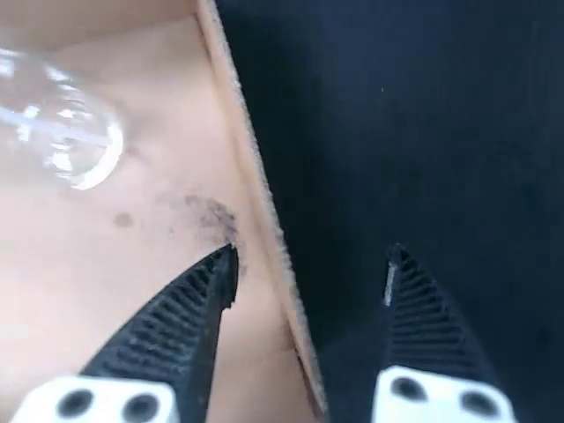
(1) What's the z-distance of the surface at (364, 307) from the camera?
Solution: From the lens, the surface at (364, 307) is about 15.7 cm away.
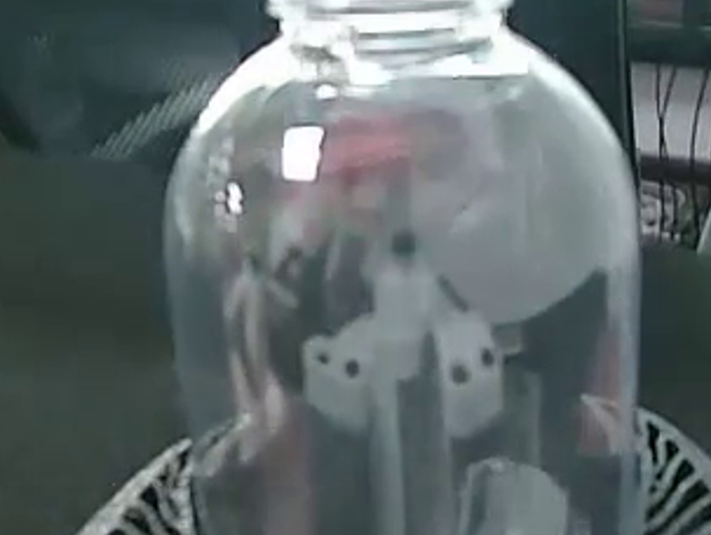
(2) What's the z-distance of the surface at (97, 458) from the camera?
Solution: From the lens, the surface at (97, 458) is about 47.4 cm away.
